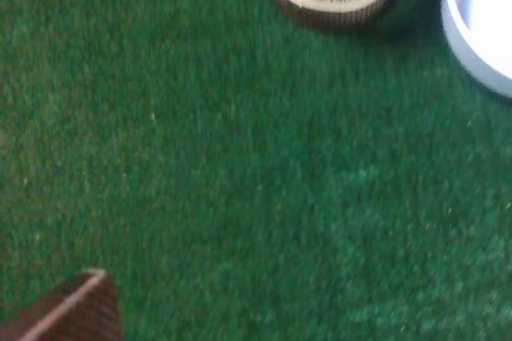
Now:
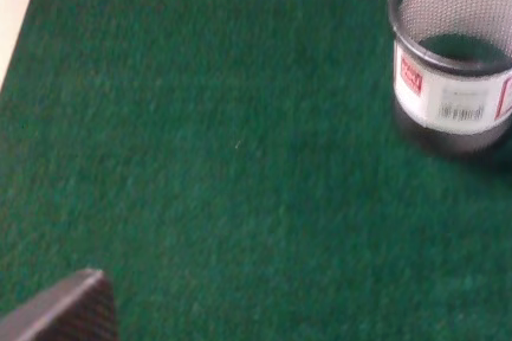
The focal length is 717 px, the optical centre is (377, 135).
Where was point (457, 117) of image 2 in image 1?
[334, 0]
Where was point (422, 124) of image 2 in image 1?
[298, 4]
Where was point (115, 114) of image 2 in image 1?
out of view
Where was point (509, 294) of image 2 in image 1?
[403, 182]
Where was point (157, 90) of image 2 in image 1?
out of view
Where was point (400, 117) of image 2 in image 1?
out of view
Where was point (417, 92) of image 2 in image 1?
out of view
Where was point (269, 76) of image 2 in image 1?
out of view
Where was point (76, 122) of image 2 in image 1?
out of view
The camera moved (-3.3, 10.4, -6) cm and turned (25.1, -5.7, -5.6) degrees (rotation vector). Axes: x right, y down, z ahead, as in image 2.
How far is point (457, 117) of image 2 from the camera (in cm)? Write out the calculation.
In image 1: (334, 0)
Lens distortion: small
Corrected for the turn = (334, 0) rotated by (-25.1, 5.7, 5.6) degrees = (404, 319)
Disparity in y = 319 − 117 = 202 px
Pixels from centre = 319 − 135 = 184 px
Depth = (focal length × move down − pixels from centre × move ahead) / disparity = (717 × 10.4 − 184 × (-6)) / 202 = (7456.8 − (-1104)) / 202 = 8560.8 / 202 = 42.4 cm
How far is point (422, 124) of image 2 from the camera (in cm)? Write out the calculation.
In image 1: (298, 4)
Lens distortion: small
Corrected for the turn = (298, 4) rotated by (-25.1, 5.7, 5.6) degrees = (368, 320)
Disparity in y = 320 − 124 = 196 px
Pixels from centre = 320 − 135 = 185 px
Depth = (focal length × move down − pixels from centre × move ahead) / disparity = (717 × 10.4 − 185 × (-6)) / 196 = (7456.8 − (-1110)) / 196 = 8566.8 / 196 = 43.7 cm
